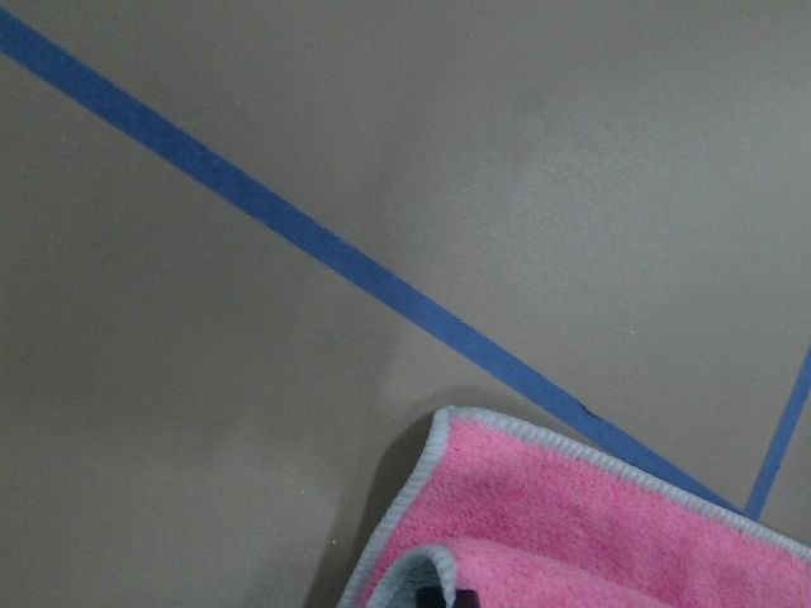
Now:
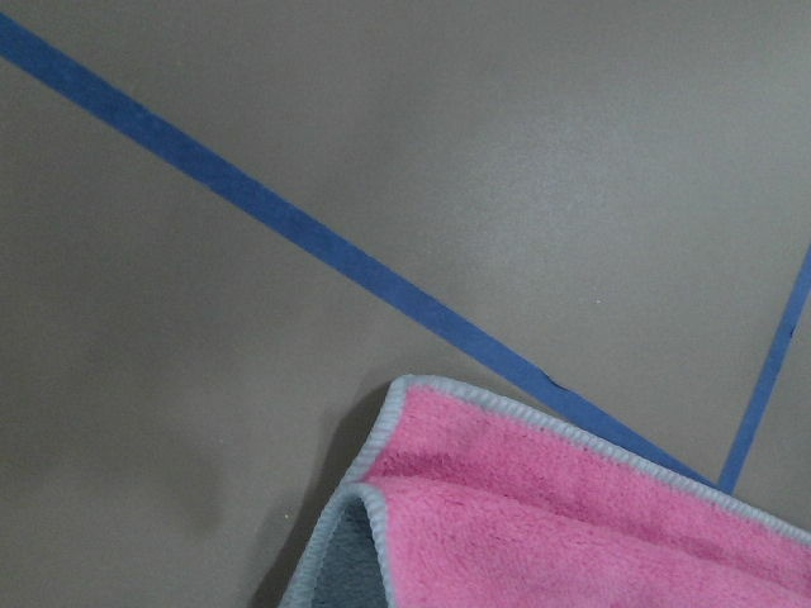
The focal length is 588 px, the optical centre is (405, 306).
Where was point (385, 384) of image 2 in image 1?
[428, 415]
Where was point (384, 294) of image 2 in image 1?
[429, 326]
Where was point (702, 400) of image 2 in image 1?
[731, 429]
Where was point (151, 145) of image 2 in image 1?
[210, 182]
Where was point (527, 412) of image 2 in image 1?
[565, 442]
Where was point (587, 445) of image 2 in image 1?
[620, 473]
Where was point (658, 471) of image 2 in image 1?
[688, 499]
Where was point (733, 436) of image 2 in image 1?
[760, 463]
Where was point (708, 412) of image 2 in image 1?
[737, 440]
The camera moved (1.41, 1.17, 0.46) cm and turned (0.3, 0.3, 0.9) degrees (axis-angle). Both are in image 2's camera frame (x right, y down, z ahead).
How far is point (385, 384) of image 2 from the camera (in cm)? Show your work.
Same point in image 1: (428, 415)
Lens distortion: small
Without the rotation = (428, 415) rotated by (-0.3, -0.3, -0.9) degrees = (427, 418)
Disparity in x = 427 - 385 = 42 px
Pixels from centre = 427 - 405 = 22 px
Depth = (focal length × move right - pixels from centre × move ahead) / disparity = (588 × 1.41 - 22 × 0.46) / 42 = (829.08 - 10.12) / 42 = 818.96 / 42 = 19.5 cm
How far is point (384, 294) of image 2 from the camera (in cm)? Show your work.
Same point in image 1: (429, 326)
Lens distortion: small
Without the rotation = (429, 326) rotated by (-0.3, -0.3, -0.9) degrees = (426, 329)
Disparity in x = 426 - 384 = 42 px
Pixels from centre = 426 - 405 = 21 px
Depth = (focal length × move right - pixels from centre × move ahead) / disparity = (588 × 1.41 - 21 × 0.46) / 42 = (829.08 - 9.66) / 42 = 819.42 / 42 = 19.5 cm
